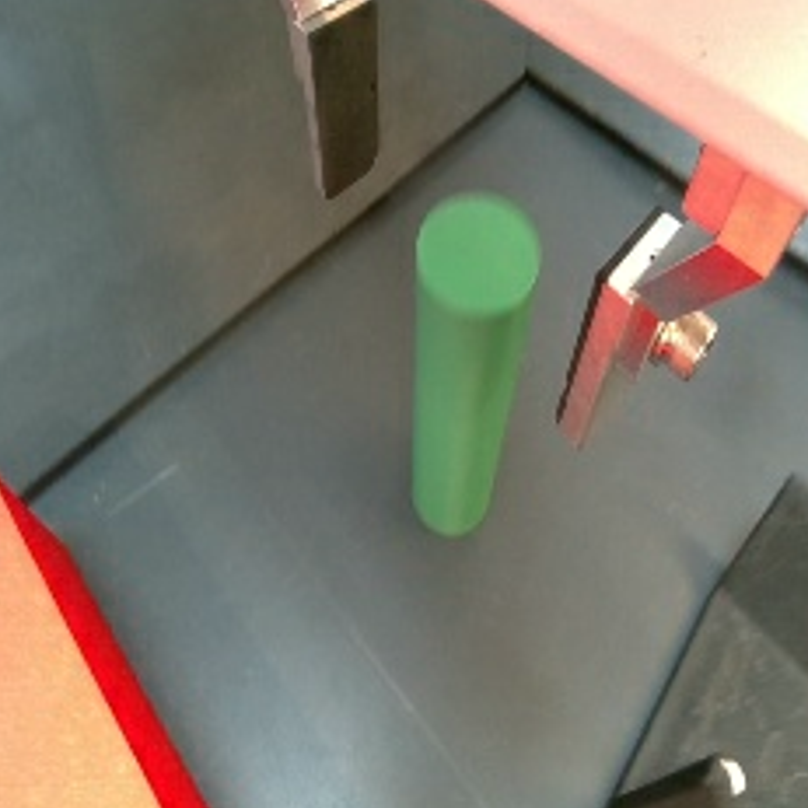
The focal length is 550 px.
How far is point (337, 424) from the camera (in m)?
0.237
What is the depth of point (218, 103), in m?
0.243
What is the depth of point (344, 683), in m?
0.191
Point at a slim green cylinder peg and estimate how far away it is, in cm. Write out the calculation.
Position in the image: (477, 257)
Edge pixels: (418, 362), (520, 365)
Span in pixels = sqrt((520 - 418)**2 + (365 - 362)**2) = 102 px
Real span ~ 2.9 cm
Depth = focal length * real span / span in pixels = 550 * 2.9 / 102 = 15.6 cm
